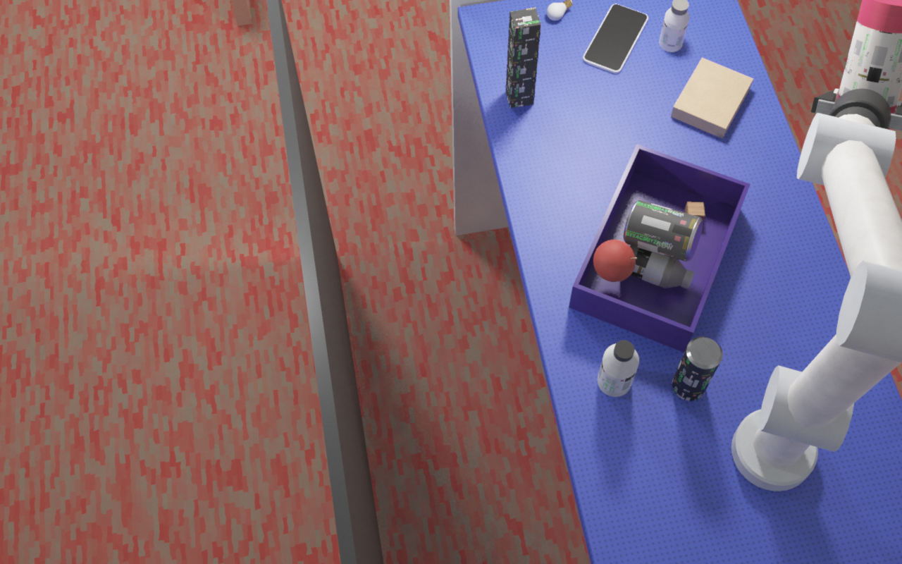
The distance between the lens and the spot at pixel x=715, y=447 is 1.6 m.
The distance between the lens and the bottle located at x=660, y=269 is 1.7 m.
The z-distance from the camera to the can located at x=697, y=368 is 1.5 m.
Comparing the spot at pixel x=174, y=173 and the box located at x=712, y=97, the smaller distance from the camera belongs to the box located at x=712, y=97.
From the viewpoint of this photo, the spot at pixel x=871, y=119 is 1.5 m away.
